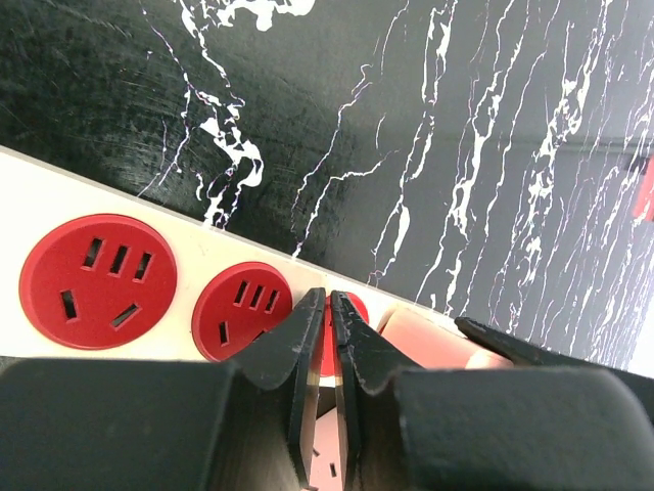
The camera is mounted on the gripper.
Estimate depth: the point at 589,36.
The estimated depth of the point at 589,36 from the camera is 12.4in.
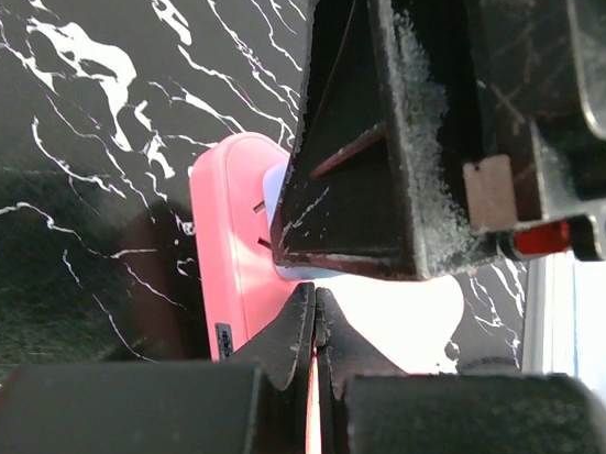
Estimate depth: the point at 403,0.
The estimated depth of the point at 403,0 from the camera is 2.4in.
